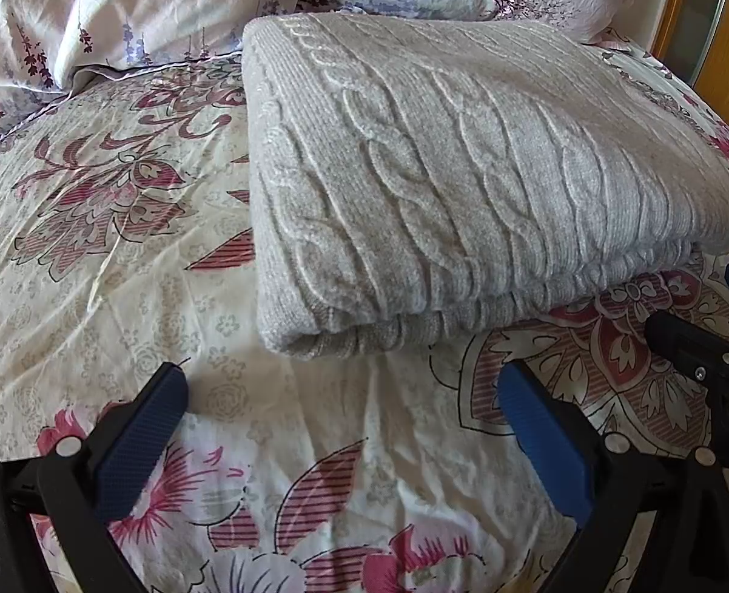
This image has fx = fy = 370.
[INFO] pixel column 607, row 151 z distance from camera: 3.6 inches
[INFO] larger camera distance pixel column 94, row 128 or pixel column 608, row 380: pixel column 94, row 128
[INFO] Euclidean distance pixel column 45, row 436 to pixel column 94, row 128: 7.7 inches
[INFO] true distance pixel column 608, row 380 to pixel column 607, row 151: 3.0 inches
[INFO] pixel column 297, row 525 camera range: 3.3 inches
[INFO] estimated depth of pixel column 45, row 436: 3.3 inches
